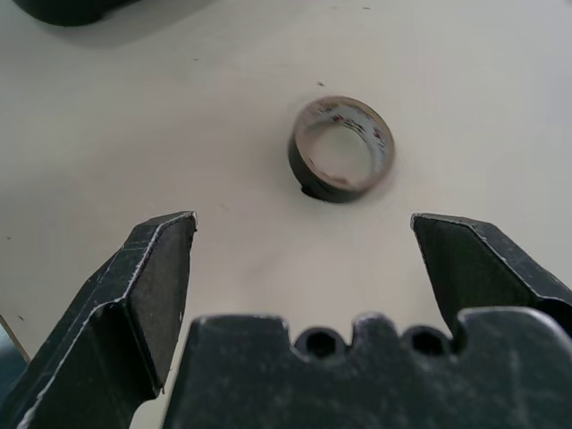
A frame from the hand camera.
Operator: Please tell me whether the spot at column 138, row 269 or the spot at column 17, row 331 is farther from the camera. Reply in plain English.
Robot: Between the spot at column 138, row 269 and the spot at column 17, row 331, the object deeper in the scene is the spot at column 17, row 331.
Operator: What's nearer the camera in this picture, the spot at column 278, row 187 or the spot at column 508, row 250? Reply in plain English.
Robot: Of the spot at column 278, row 187 and the spot at column 508, row 250, the lower depth value goes to the spot at column 508, row 250.
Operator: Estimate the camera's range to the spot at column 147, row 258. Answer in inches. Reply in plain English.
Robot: Along the camera's viewing axis, the spot at column 147, row 258 is 2.6 in out.
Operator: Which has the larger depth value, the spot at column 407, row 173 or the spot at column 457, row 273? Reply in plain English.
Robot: Of the pair the spot at column 407, row 173 and the spot at column 457, row 273, the one farther out is the spot at column 407, row 173.
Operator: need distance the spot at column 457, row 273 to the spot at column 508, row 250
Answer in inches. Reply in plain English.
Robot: The segment joining the spot at column 457, row 273 and the spot at column 508, row 250 has a length of 0.6 in.
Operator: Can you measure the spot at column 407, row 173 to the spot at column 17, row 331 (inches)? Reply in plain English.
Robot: From the spot at column 407, row 173 to the spot at column 17, row 331 it is 7.8 in.
